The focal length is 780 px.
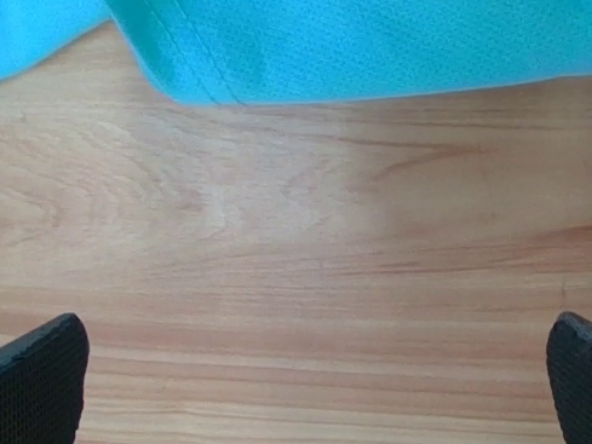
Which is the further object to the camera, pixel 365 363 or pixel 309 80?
pixel 365 363

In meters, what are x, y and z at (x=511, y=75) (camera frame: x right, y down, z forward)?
(0.055, -0.037, 0.195)

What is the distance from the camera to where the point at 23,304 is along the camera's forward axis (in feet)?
0.887

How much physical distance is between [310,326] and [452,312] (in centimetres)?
4.4

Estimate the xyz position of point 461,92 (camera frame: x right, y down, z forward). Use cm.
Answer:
(4.4, -3.4, 20.6)

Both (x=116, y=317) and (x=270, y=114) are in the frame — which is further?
(x=116, y=317)

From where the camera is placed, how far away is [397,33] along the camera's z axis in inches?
7.72

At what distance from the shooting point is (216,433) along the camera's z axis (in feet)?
0.862

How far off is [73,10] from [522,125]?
13.1 cm

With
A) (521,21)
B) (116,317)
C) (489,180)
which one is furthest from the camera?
(116,317)

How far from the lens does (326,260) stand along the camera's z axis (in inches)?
9.12

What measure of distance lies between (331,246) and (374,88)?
0.164ft

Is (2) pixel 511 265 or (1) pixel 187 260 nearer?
(2) pixel 511 265

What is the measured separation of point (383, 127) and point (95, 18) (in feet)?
0.292

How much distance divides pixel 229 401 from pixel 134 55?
115mm

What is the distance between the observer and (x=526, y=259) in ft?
0.701

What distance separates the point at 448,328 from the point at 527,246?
34 mm

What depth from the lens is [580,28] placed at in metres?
0.186

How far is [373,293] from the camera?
23.0 cm

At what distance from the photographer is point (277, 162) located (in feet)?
0.746

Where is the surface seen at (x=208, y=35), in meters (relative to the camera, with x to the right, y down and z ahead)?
(-0.023, -0.049, 0.207)

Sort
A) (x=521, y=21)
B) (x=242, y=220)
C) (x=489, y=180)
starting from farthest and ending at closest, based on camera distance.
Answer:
(x=242, y=220), (x=489, y=180), (x=521, y=21)

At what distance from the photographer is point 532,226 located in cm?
21.0
